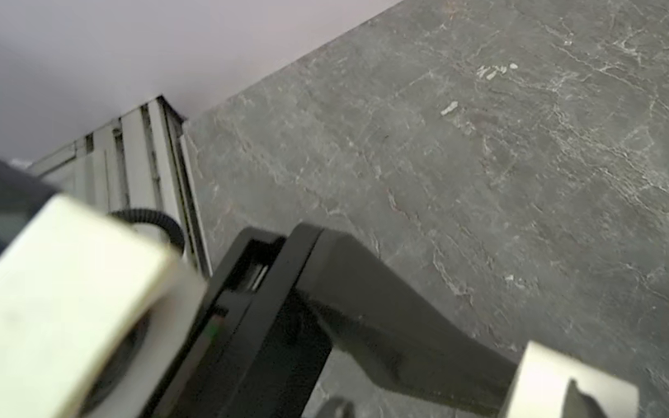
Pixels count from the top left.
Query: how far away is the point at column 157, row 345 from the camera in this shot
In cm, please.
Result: Roughly 11.5 cm.
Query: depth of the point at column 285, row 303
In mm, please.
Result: The camera is 163 mm from the point at column 285, row 303.
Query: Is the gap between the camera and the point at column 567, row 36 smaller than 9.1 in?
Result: no
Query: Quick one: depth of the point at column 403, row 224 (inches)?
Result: Approximately 17.0 in.
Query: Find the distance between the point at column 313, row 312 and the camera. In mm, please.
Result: I'd estimate 173 mm.
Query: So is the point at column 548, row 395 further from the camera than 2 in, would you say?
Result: yes
